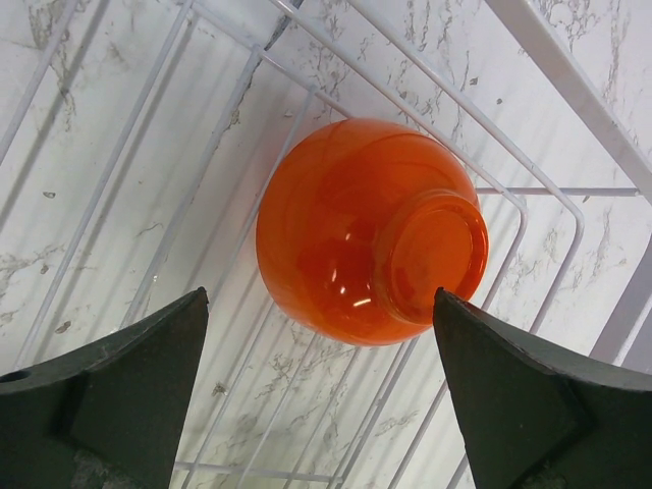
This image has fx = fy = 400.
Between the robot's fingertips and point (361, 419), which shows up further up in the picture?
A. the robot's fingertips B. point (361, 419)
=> A
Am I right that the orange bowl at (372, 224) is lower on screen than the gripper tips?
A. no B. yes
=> A
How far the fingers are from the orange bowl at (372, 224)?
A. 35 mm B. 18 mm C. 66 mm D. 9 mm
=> A
